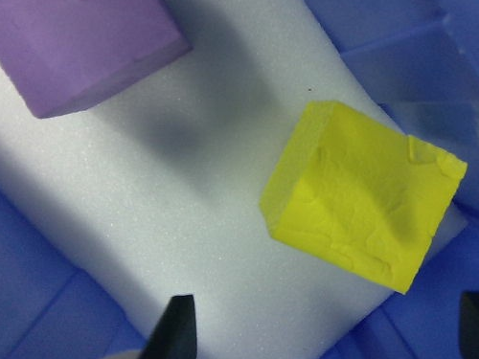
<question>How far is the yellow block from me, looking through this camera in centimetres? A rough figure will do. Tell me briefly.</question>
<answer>Roughly 17 cm from the viewpoint.</answer>
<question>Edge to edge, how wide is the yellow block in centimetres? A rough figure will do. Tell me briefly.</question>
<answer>Just about 8 cm.</answer>
